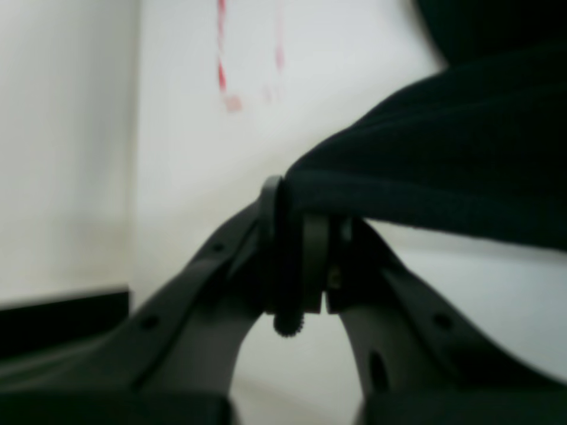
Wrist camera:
Depth of the spot at pixel (41, 166) from the viewer (m)?
0.443 m.

What is the depth value of the spot at pixel (273, 157) (m)?
0.316 m.

Is the distance from the camera to the spot at pixel (360, 306) smaller than the distance from the camera to the spot at pixel (134, 68)?
Yes.

Would the spot at pixel (218, 208) be more than 0.8 m from the camera in this shot?
No.

What's the as-the-crow-flies distance from the spot at pixel (134, 68) to the spot at pixel (273, 157) (m)?
0.298 m.

Which lies at the greater depth: the spot at pixel (67, 61) or the spot at pixel (352, 314)?
The spot at pixel (67, 61).

What distance is there between the spot at pixel (67, 61) and the spot at pixel (360, 306) (m)?
0.539 m.

